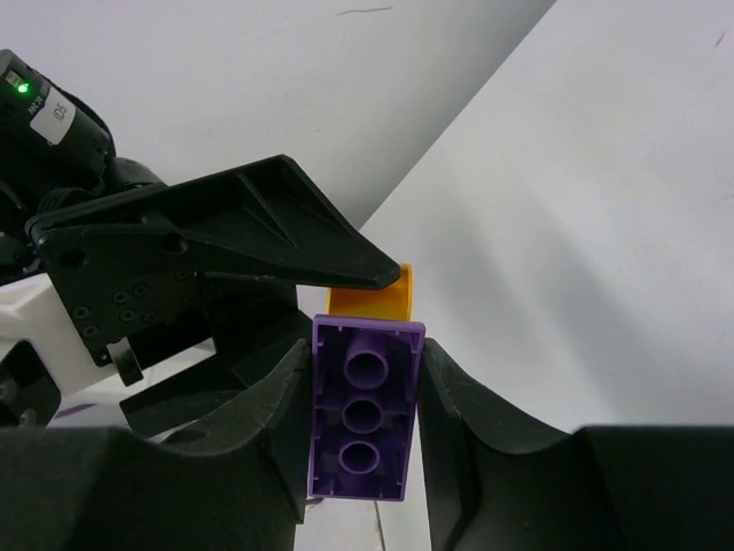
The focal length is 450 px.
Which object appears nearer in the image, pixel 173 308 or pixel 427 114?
pixel 173 308

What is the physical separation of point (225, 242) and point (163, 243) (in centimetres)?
2.2

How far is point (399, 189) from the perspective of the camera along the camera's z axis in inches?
27.55

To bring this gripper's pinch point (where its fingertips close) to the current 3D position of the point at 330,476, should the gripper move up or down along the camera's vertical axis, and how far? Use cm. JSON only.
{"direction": "down", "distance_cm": 4.1}

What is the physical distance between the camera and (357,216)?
0.855 metres

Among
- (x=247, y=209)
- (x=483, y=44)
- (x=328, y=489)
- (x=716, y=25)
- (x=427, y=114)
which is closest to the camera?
(x=328, y=489)

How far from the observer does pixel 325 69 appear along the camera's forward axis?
0.645 meters

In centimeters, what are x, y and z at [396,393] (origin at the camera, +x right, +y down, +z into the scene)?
(0.7, 3.5, 13.8)

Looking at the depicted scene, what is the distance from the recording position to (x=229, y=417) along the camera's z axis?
0.082 metres

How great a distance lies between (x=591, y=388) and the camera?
0.374 m

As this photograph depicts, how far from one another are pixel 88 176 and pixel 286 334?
0.125m

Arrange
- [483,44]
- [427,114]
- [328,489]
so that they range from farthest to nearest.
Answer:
[427,114] > [483,44] > [328,489]

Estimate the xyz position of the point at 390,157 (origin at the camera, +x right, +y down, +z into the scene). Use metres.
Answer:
(0.031, -0.207, 0.775)

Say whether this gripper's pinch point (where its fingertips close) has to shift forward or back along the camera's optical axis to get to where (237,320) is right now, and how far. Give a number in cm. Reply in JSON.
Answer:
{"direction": "forward", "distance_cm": 8.6}

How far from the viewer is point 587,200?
1.419ft

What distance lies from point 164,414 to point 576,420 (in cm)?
32.0

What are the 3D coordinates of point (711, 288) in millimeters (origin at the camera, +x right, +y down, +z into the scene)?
(248, 7, 327)

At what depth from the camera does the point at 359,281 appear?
166 mm

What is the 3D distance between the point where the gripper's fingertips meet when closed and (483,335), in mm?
356

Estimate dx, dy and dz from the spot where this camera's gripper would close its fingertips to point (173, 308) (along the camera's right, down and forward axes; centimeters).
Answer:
(-9.0, -1.0, 5.9)

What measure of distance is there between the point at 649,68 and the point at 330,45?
1.306 ft

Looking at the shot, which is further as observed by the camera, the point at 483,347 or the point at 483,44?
the point at 483,44

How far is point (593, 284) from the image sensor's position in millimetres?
401

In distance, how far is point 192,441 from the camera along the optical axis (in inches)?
2.67

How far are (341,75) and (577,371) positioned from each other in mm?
514

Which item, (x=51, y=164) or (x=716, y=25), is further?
(x=716, y=25)

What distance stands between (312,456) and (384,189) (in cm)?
71.5
